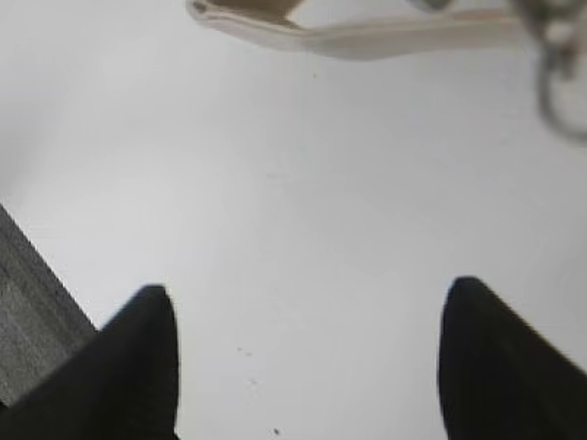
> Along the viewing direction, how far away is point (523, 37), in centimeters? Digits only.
19.6
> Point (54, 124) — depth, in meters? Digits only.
0.305
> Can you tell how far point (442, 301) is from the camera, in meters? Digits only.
0.213
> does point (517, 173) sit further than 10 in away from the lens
No.
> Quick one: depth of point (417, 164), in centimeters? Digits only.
21.5
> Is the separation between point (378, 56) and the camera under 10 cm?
No.
